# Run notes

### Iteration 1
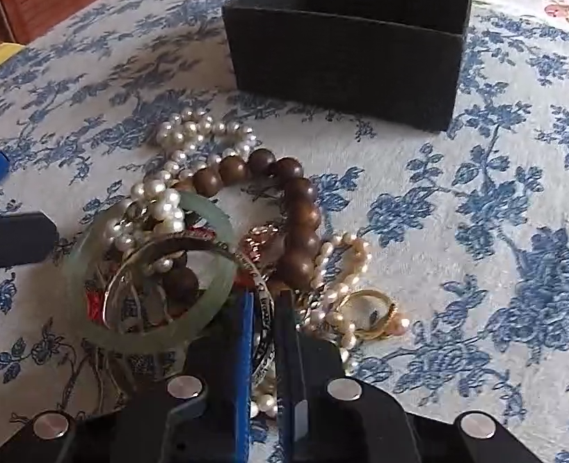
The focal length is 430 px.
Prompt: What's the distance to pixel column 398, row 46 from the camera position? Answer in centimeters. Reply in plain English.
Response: Approximately 18.4 centimeters.

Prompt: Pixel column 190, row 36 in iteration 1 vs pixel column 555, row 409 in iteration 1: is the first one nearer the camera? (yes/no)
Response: No.

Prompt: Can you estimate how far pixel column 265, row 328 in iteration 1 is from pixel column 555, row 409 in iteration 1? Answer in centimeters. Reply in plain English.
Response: roughly 10.7 centimeters


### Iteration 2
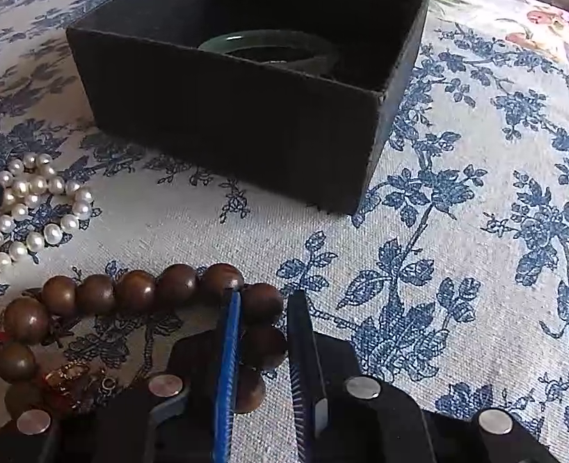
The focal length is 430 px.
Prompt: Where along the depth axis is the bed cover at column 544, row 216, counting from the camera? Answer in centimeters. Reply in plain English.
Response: Approximately 16.4 centimeters.

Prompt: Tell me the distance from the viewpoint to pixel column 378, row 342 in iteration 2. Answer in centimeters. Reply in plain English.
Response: Its depth is about 13.3 centimeters.


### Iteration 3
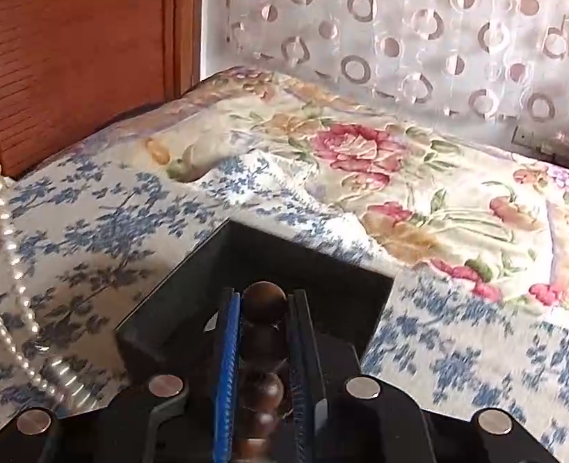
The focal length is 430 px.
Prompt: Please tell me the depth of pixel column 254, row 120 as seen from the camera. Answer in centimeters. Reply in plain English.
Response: Depth: 123.2 centimeters.

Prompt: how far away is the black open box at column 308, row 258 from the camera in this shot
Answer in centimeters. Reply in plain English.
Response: Roughly 29.6 centimeters from the viewpoint.

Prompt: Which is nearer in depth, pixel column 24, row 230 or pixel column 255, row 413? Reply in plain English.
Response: Pixel column 255, row 413 is closer.


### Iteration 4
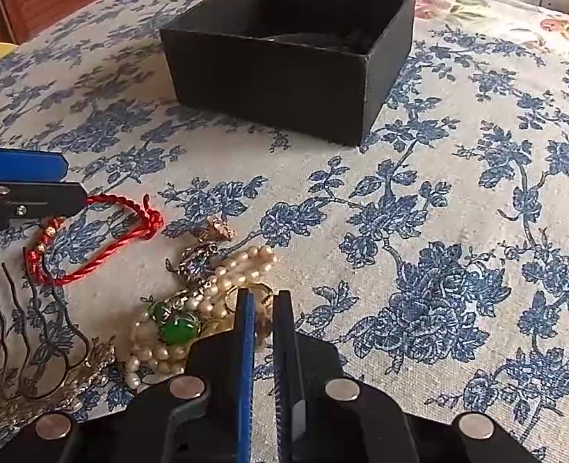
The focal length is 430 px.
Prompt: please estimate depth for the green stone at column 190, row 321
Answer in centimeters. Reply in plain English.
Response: 16.0 centimeters or so.

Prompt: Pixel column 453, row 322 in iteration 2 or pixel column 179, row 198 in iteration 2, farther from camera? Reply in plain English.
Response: Pixel column 179, row 198 in iteration 2 is farther.

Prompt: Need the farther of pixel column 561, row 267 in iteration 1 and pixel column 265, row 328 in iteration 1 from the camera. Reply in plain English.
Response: That would be pixel column 561, row 267 in iteration 1.

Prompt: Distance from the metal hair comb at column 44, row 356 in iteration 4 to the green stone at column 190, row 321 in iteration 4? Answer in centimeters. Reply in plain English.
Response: I get 7.0 centimeters.

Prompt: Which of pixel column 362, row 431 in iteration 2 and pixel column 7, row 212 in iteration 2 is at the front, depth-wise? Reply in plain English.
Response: The nearer one is pixel column 362, row 431 in iteration 2.

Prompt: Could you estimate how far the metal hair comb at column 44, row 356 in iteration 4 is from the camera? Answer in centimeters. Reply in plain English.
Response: 15.8 centimeters or so.

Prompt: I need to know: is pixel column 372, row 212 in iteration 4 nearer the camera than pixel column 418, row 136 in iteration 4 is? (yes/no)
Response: Yes.

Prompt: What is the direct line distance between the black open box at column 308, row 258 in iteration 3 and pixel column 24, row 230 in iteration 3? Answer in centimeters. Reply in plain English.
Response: Estimated: 27.8 centimeters.

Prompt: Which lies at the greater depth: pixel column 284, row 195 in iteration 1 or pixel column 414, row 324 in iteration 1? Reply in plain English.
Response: Pixel column 284, row 195 in iteration 1 is further.

